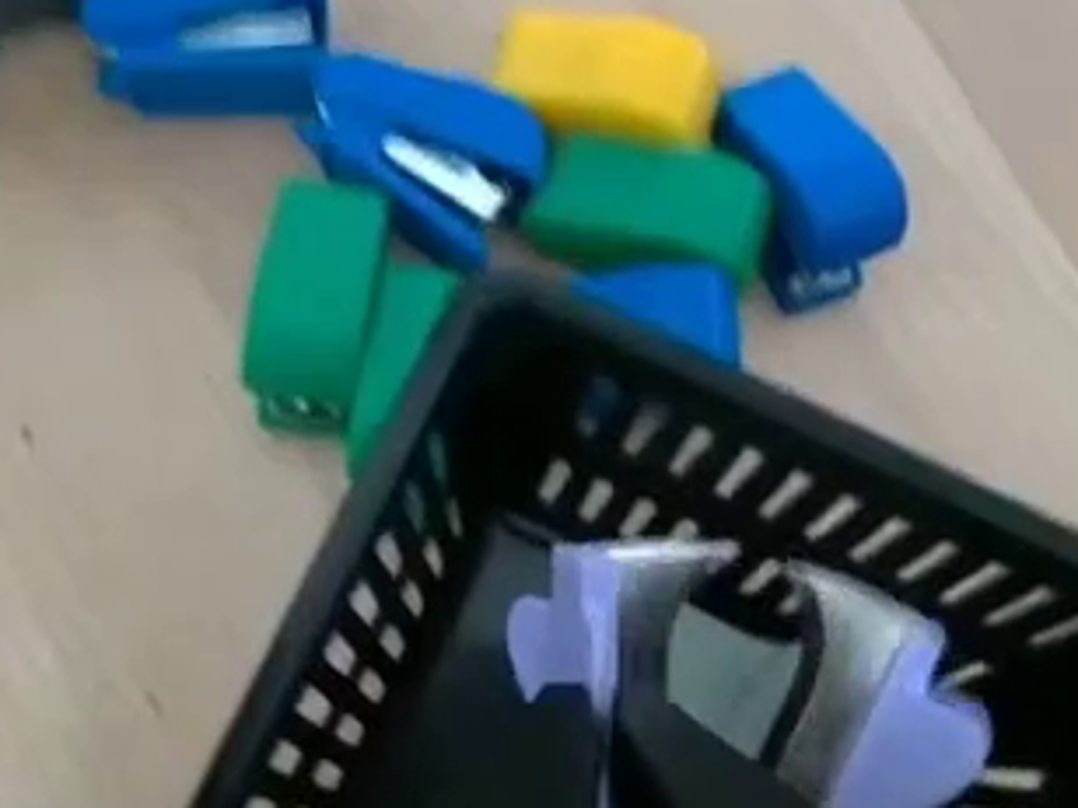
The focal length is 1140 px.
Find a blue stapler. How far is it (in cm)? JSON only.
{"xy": [208, 26], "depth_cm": 18.3}
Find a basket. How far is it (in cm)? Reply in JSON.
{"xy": [572, 431], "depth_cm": 15.8}
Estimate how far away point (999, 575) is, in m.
0.151
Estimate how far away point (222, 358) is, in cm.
18.4
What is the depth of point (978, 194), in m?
0.208
